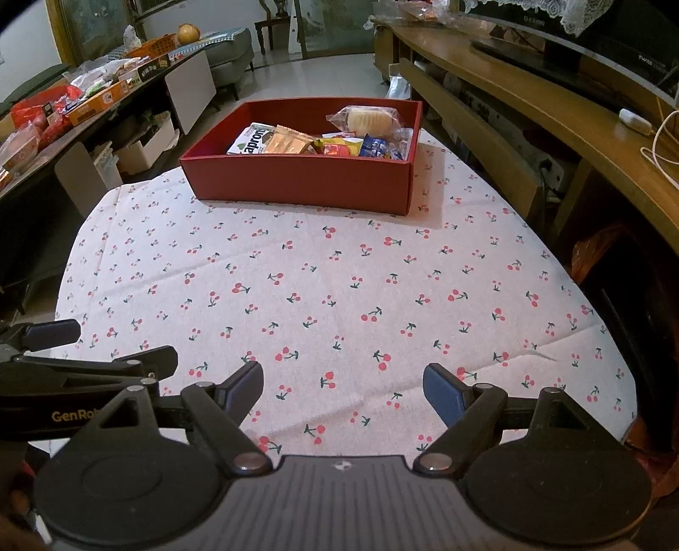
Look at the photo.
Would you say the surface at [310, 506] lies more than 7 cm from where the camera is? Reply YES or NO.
NO
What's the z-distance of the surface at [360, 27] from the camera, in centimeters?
The surface at [360, 27] sits about 193.1 cm away.
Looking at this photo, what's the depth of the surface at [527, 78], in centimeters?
Depth: 35.8 cm.
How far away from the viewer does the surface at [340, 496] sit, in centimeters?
Depth: 4.7 cm.
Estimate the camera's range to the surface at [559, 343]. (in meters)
Depth: 0.232 m.
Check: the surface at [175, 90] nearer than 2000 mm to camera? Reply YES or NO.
YES
